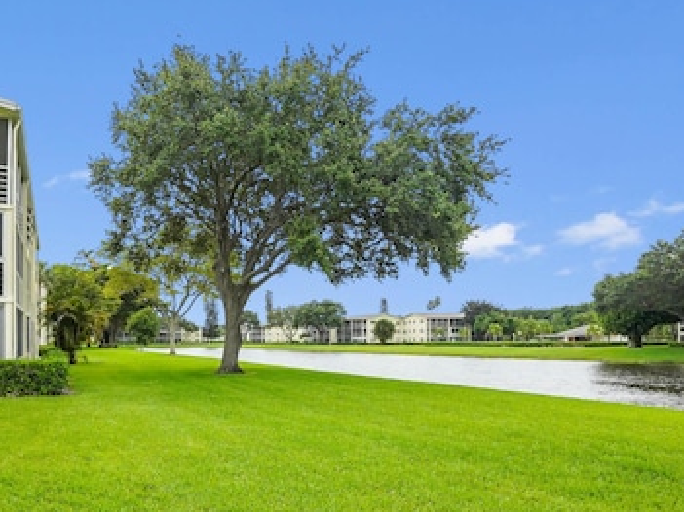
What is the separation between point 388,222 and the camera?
1018 inches

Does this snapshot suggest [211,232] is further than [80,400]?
Yes

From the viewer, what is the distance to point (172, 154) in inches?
938

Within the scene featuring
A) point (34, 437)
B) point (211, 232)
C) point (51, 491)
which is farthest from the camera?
point (211, 232)

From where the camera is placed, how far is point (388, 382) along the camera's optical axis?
2441 cm

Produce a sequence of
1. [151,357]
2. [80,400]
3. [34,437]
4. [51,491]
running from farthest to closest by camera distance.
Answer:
[151,357], [80,400], [34,437], [51,491]

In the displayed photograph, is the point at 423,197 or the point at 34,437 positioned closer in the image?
the point at 34,437

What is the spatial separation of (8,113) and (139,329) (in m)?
50.3

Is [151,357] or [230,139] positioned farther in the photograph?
[151,357]

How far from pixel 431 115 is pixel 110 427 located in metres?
18.4

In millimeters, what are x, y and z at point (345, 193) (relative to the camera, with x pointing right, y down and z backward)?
(84, -2111, -24658)

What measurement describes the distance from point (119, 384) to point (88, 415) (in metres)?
7.97

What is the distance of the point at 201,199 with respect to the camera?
27474 mm

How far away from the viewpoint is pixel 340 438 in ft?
36.6

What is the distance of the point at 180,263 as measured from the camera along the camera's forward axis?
116 ft

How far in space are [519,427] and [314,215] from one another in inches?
559

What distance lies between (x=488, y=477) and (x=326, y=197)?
1769 centimetres

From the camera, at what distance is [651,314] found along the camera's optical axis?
257 ft

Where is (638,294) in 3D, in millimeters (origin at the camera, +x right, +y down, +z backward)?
(27144, 3470, -72599)

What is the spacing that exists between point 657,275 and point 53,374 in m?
64.5

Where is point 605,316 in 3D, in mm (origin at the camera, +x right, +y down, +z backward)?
(27387, 6225, -82191)

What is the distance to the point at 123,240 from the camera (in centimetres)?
2949

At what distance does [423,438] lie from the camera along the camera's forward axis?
1138 centimetres
